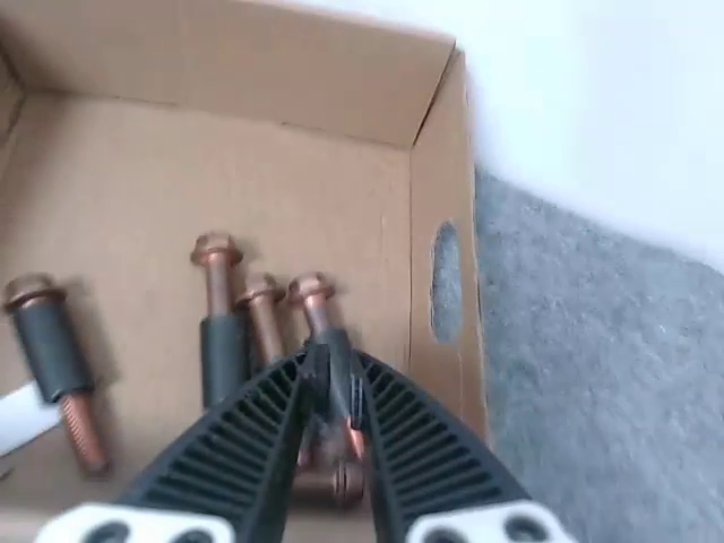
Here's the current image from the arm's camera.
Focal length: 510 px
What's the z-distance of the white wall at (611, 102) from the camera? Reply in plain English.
The depth is 22.8 centimeters.
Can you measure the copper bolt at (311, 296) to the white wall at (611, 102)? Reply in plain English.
Somewhere around 15.8 centimeters.
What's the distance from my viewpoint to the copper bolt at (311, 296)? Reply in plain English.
The camera is 20.8 centimeters from the copper bolt at (311, 296).
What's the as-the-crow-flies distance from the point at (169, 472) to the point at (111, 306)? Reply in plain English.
They're about 13.3 centimeters apart.
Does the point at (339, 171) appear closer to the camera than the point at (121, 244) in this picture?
No.
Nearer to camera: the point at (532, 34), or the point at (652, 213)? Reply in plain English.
The point at (532, 34).
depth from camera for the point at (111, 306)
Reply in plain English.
Estimated at 19.7 centimeters.
